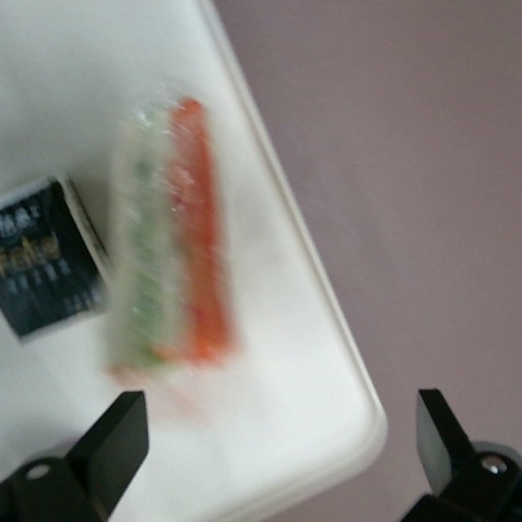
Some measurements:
Question: Using the camera on my hand, how far up or down is the small black packet from where I point?
(a) 3.3 centimeters down
(b) 3.3 centimeters up
Answer: (b)

Question: Using the camera on my hand, how far up or down is the sandwich from where I point?
(a) 4.3 centimeters down
(b) 4.3 centimeters up
Answer: (b)

Question: Camera distance of the small black packet?
(a) 15.2 centimeters
(b) 23.0 centimeters
Answer: (b)

Question: so is the sandwich left of the tool tip or what
(a) Yes
(b) No
Answer: (a)

